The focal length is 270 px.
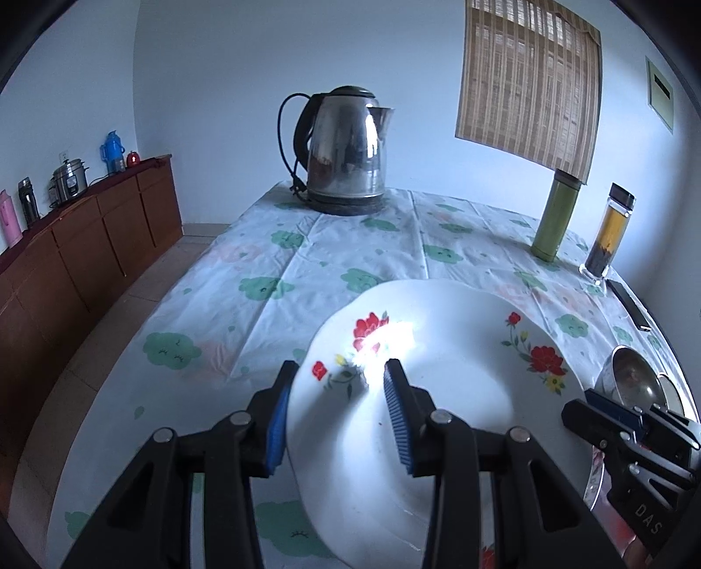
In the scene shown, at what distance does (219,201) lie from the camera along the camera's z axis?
1.89 metres

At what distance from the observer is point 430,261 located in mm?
368

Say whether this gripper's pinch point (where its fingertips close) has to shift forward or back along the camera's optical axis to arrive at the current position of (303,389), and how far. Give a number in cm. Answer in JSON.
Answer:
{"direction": "back", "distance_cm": 3.0}

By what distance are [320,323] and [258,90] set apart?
1832 mm

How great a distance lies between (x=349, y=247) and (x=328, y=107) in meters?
0.27

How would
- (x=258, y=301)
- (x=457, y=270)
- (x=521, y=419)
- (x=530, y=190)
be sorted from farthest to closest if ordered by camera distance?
1. (x=530, y=190)
2. (x=457, y=270)
3. (x=258, y=301)
4. (x=521, y=419)

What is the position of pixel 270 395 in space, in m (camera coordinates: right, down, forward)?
(-0.027, 0.036, 0.092)

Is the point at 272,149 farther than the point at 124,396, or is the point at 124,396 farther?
the point at 272,149

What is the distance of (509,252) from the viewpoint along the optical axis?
16.58 inches

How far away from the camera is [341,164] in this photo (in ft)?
1.46

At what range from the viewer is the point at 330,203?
476mm

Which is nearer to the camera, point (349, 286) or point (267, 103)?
point (349, 286)

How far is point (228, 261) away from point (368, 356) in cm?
28.2

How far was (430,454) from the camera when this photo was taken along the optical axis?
0.07 metres

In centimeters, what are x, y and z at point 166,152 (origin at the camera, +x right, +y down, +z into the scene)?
(-146.2, -121.6, 162.3)

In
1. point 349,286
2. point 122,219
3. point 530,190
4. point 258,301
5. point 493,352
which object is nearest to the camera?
point 493,352

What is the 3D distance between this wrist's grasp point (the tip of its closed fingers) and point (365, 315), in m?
0.03

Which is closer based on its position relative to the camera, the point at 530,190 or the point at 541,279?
the point at 541,279

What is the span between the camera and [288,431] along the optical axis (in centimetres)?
8.5

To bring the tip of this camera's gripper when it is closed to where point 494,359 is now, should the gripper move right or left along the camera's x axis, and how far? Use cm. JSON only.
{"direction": "right", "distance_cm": 9.8}

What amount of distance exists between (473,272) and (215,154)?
2009 mm

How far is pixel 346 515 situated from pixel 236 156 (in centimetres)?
207.1

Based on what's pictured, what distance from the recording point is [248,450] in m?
0.07

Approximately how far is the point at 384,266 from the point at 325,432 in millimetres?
274

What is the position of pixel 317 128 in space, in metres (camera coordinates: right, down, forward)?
(-0.047, -0.315, 0.421)

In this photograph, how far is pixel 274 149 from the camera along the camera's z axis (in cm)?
159.0

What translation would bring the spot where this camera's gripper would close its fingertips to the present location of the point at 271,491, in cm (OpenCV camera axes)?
(-4.6, 9.1, 0.7)
